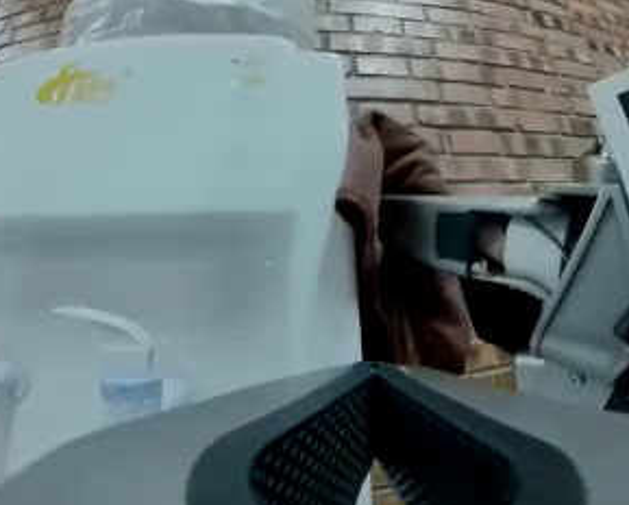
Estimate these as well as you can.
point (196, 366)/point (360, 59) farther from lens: Point (360, 59).
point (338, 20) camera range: 0.639 m.
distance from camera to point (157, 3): 0.210 m.
